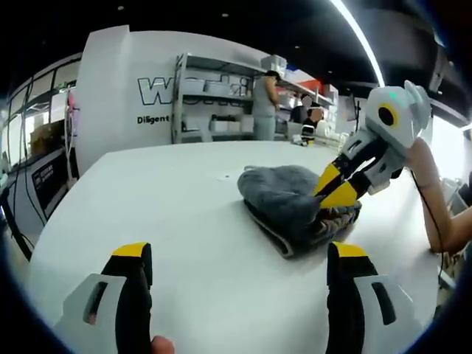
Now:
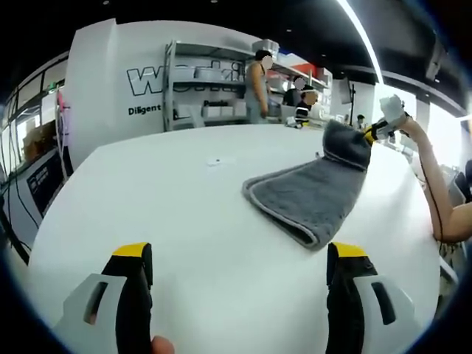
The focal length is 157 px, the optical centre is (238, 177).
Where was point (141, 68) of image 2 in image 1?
[152, 77]
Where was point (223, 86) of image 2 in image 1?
[231, 101]
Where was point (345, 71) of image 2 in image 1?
[351, 87]
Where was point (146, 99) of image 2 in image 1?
[155, 109]
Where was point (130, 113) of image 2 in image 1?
[139, 121]
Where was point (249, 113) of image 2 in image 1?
[256, 129]
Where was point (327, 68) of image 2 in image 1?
[333, 84]
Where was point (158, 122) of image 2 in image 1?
[166, 133]
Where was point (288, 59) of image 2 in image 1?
[296, 75]
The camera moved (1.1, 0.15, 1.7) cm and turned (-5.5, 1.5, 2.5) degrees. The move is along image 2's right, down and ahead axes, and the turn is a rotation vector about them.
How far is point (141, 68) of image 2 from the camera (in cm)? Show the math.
Match in image 1: (152, 77)
Lens distortion: too large to triangulate
Depth: about 159.7 cm
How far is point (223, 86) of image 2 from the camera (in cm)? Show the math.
Match in image 1: (231, 101)
Lens distortion: too large to triangulate
Depth: about 254.7 cm
